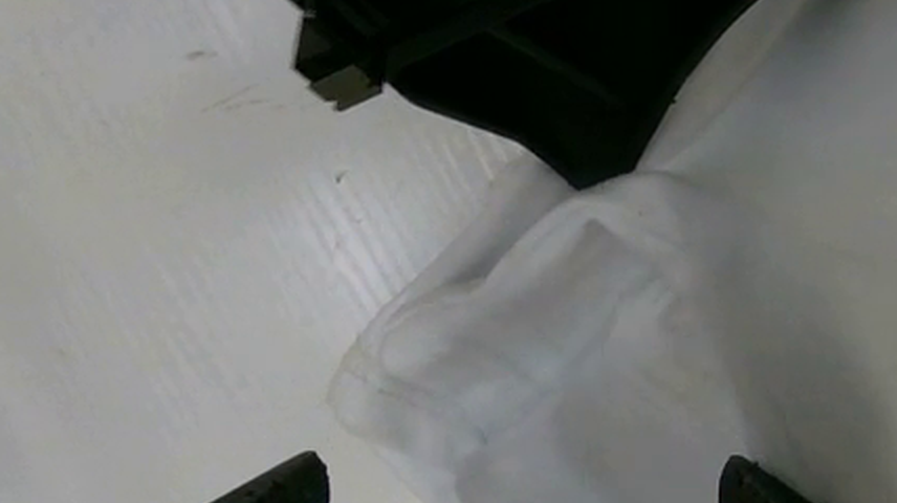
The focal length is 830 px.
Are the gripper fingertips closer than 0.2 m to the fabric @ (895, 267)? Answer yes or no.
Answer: Yes.
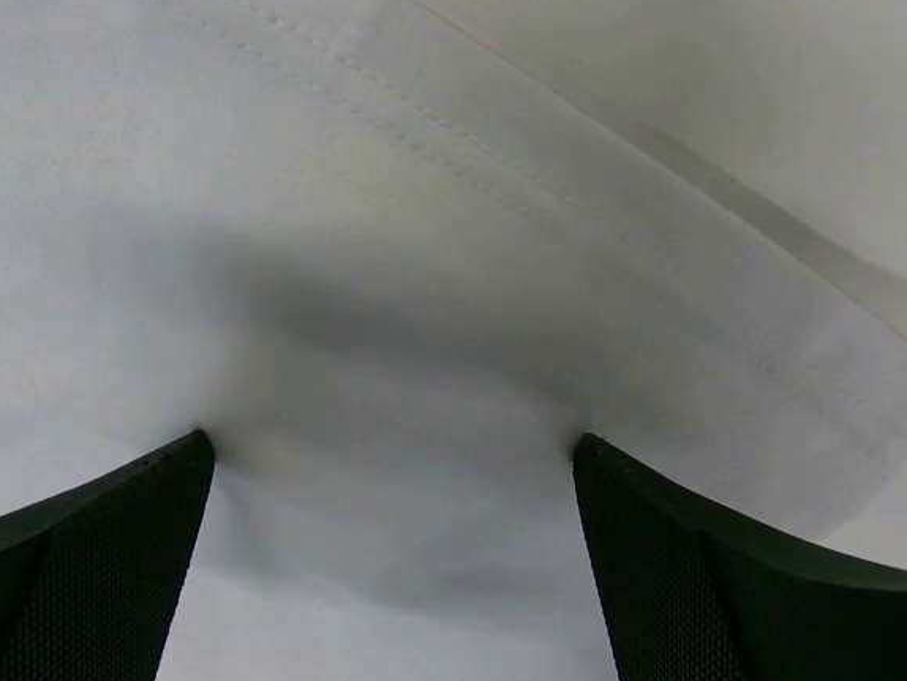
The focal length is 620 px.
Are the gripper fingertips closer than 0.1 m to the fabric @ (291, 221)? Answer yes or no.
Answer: Yes.
